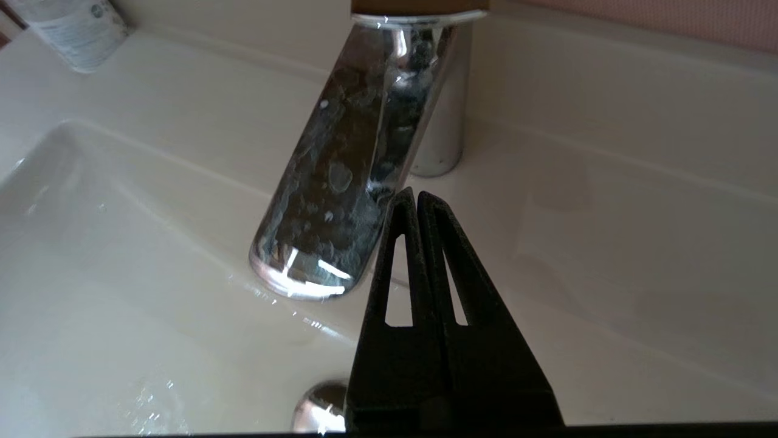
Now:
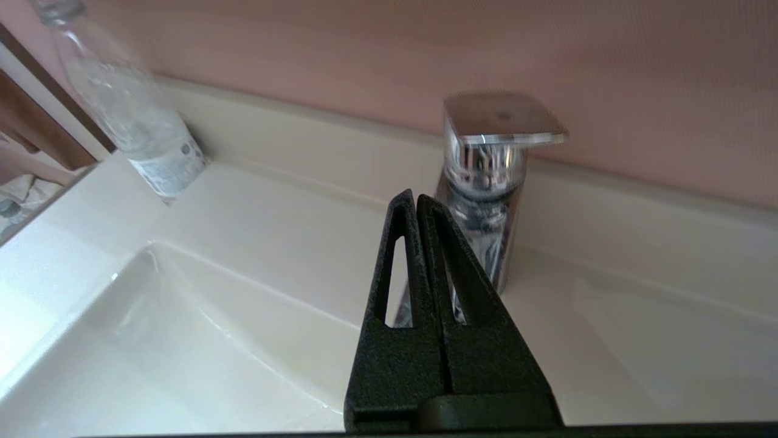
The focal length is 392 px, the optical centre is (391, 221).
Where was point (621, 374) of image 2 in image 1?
[568, 246]
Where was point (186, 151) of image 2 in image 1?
[97, 13]
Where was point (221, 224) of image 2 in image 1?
[142, 99]
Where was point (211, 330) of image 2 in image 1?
[147, 222]
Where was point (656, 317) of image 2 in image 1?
[613, 190]
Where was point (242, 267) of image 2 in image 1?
[164, 144]
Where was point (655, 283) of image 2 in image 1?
[617, 154]
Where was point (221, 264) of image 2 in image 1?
[141, 141]
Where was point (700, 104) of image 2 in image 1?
out of view
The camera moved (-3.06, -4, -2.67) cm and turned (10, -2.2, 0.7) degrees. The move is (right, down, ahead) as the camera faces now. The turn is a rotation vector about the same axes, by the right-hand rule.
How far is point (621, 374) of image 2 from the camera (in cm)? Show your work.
Same point in image 1: (568, 246)
Lens distortion: small
Corrected for the turn = (568, 246) rotated by (-10, 2.2, -0.7) degrees = (592, 315)
Parallax in y = 315 − 374 = -59 px
Pixels from centre = 315 − 221 = 94 px
Depth = (focal length × move down − pixels from centre × move ahead) ÷ parallax = (392 × (-4) − 94 × (-2.67)) ÷ (-59) = (-1568 − (-250.98)) ÷ (-59) = -1317.02 ÷ (-59) = 22.3 cm
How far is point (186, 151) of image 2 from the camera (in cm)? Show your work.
Same point in image 1: (97, 13)
Lens distortion: small
Corrected for the turn = (97, 13) rotated by (-10, 2.2, -0.7) degrees = (137, 101)
Parallax in y = 101 − 151 = -50 px
Pixels from centre = 101 − 221 = -120 px
Depth = (focal length × move down − pixels from centre × move ahead) ÷ parallax = (392 × (-4) − (-120) × (-2.67)) ÷ (-50) = (-1568 − 320.4) ÷ (-50) = -1888.4 ÷ (-50) = 37.8 cm
